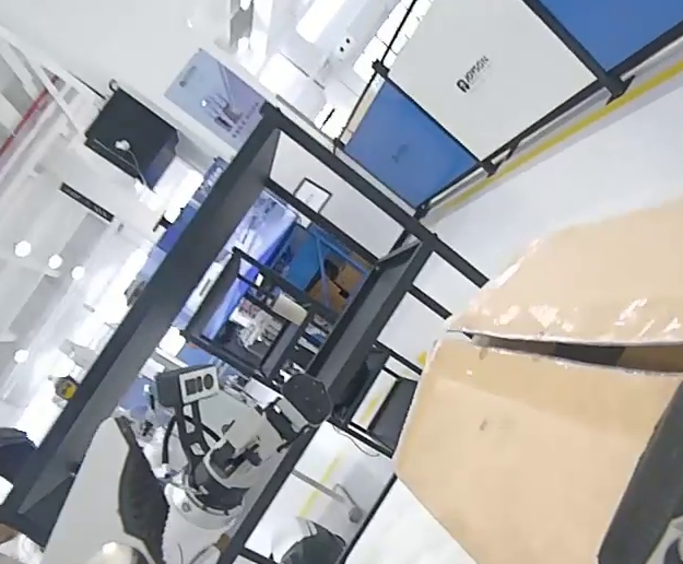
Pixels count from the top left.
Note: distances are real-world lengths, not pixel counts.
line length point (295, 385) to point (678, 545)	52 cm
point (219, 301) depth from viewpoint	185 cm
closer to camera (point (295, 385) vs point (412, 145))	Point (295, 385)
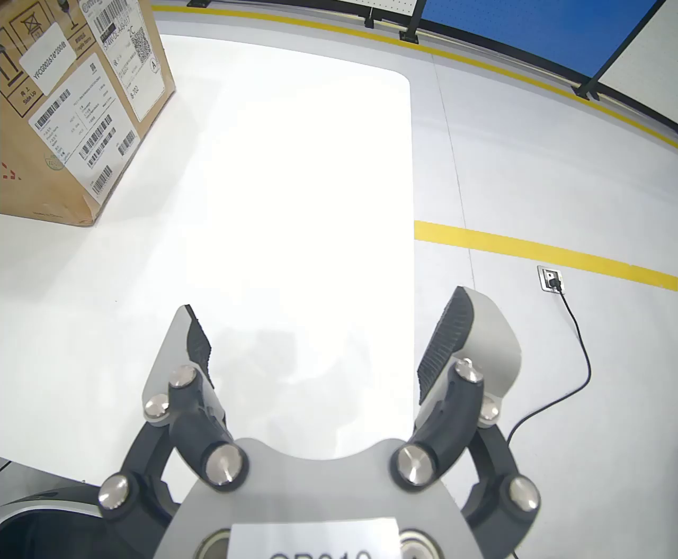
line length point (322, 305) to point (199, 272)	12 cm
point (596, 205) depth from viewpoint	131 cm
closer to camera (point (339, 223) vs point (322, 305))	Point (322, 305)
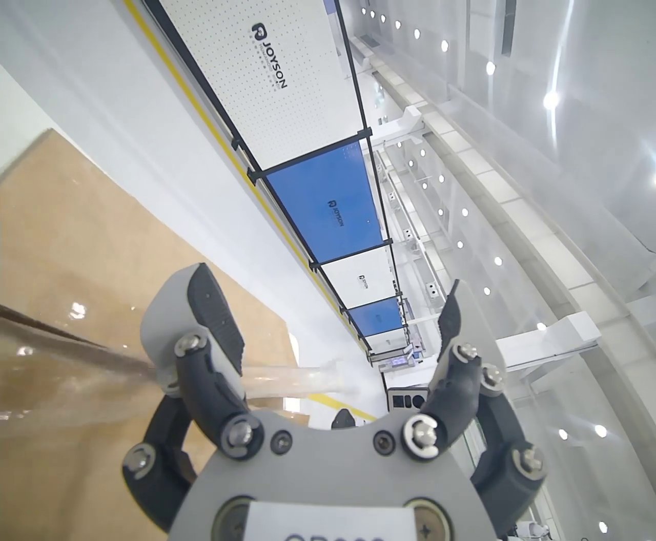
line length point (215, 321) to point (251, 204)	228 cm
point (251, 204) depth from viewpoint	217 cm
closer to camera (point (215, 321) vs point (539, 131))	Point (215, 321)
